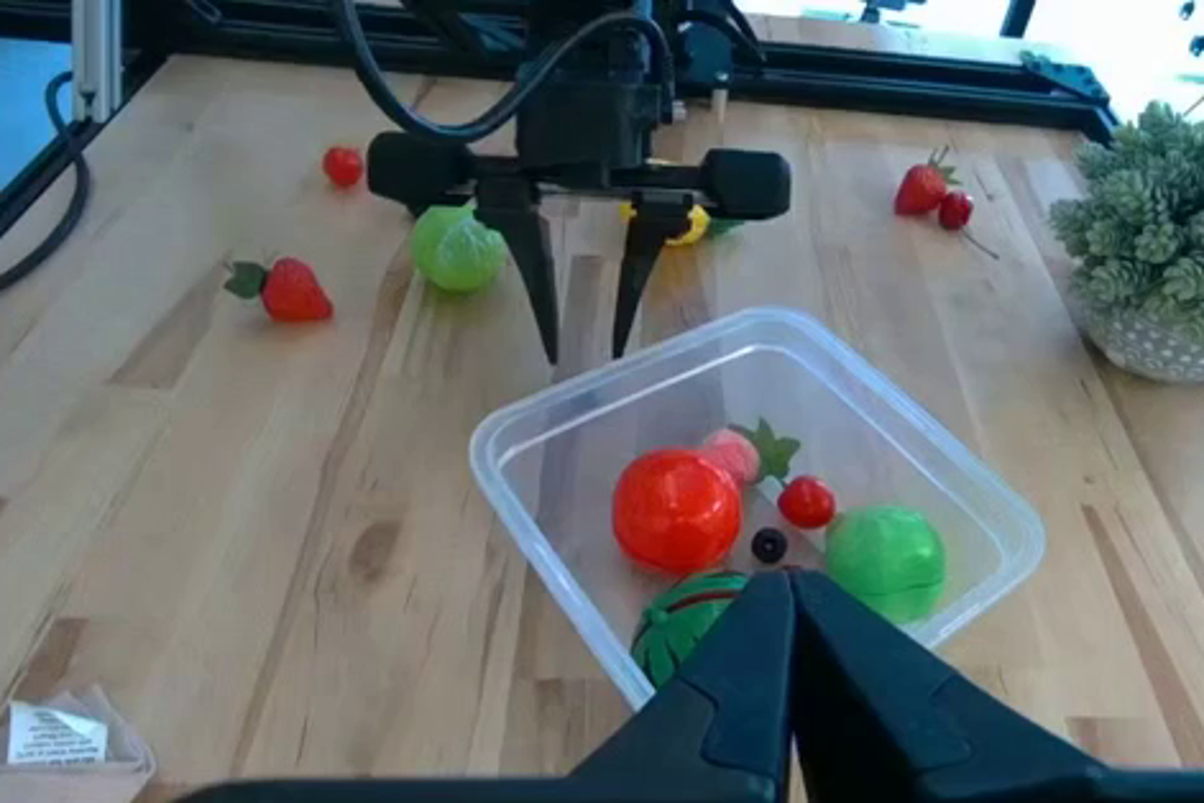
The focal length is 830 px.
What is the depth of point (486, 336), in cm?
45.2
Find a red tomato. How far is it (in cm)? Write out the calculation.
Position in the image: (678, 499)
Edge pixels: (614, 511), (740, 511)
Apparent size = 740 - 614 = 126 px
Actual size ≈ 5.1 cm
Distance from the camera = focal length · actual size / apparent size = 830 · 5.1 / 126 = 33.6 cm
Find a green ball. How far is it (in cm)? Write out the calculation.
Position in the image: (888, 558)
Edge pixels: (826, 566), (944, 566)
Apparent size = 944 - 826 = 118 px
Actual size ≈ 4.4 cm
Distance from the camera = focal length · actual size / apparent size = 830 · 4.4 / 118 = 30.9 cm
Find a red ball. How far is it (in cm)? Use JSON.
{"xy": [341, 162], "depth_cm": 52.2}
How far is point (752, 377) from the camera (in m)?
0.450
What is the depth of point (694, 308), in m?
0.490
